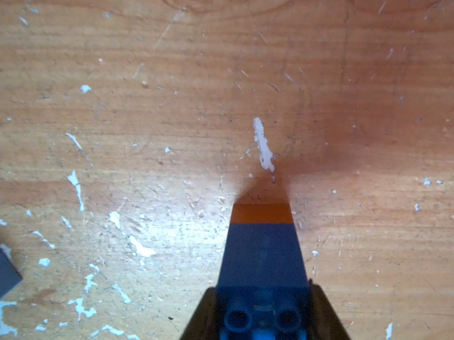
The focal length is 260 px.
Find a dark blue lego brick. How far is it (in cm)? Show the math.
Location: (262, 281)
Opposite edges: (218, 296), (309, 296)
Size in pixels = 309 − 218 = 91 px
Physical size ≈ 2.9 cm
Depth = focal length × physical size / size in pixels = 260 × 2.9 / 91 = 8.3 cm
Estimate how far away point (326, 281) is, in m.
0.144
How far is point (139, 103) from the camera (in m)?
0.116
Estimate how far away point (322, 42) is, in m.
0.111
